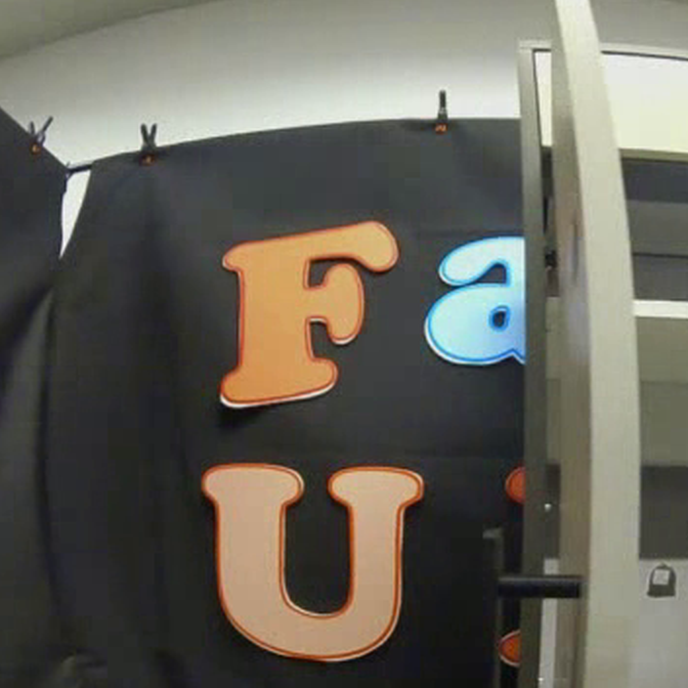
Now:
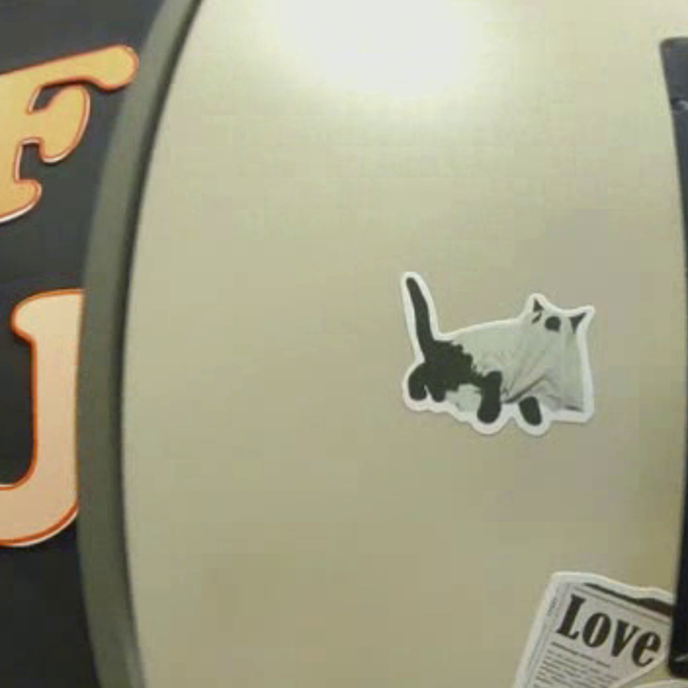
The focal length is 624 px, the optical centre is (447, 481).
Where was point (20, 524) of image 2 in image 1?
[335, 644]
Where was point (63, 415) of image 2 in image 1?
[380, 563]
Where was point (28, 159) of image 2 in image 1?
[318, 337]
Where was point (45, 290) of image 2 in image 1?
[360, 464]
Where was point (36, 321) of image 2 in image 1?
[352, 489]
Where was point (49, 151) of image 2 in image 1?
[337, 332]
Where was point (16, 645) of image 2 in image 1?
out of view
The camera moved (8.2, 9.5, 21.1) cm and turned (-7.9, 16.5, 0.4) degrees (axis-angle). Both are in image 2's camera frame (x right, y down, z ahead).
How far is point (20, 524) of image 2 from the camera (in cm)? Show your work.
Match in image 1: (335, 644)
Lens distortion: too large to triangulate
Depth: about 58.9 cm
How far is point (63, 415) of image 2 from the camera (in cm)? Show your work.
Match in image 1: (380, 563)
Lens distortion: too large to triangulate
Depth: about 57.5 cm
